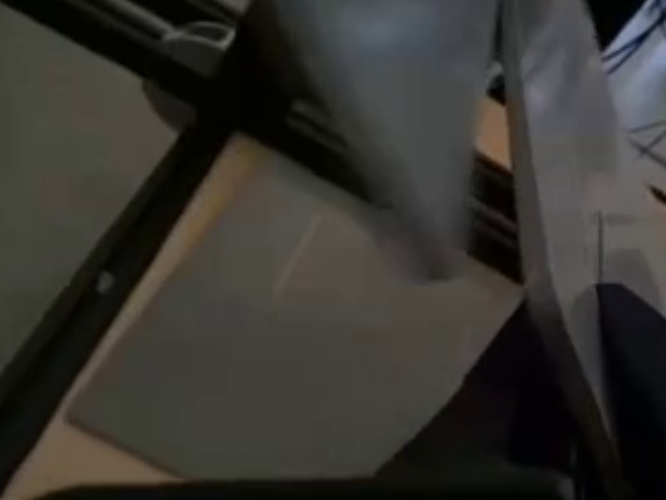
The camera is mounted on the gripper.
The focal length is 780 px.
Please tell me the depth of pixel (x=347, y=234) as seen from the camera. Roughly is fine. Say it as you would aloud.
Forty-one centimetres.
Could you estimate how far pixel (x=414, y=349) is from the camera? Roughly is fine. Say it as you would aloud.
Thirty-eight centimetres.
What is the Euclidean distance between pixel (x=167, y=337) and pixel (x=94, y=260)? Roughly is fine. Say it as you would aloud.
Four centimetres.
